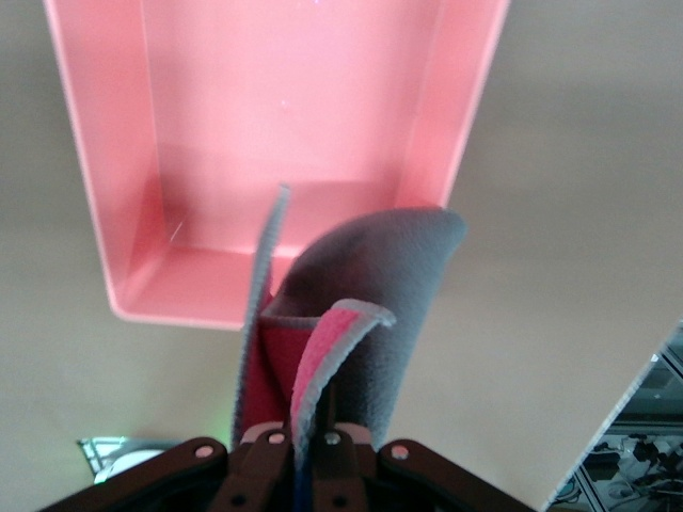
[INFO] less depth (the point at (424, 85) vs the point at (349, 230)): The point at (349, 230)
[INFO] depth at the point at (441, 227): 8.9 inches
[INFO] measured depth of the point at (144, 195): 13.8 inches
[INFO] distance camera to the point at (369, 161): 14.6 inches
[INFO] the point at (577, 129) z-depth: 14.2 inches
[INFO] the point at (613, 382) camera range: 21.8 inches
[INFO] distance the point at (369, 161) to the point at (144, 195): 7.7 inches
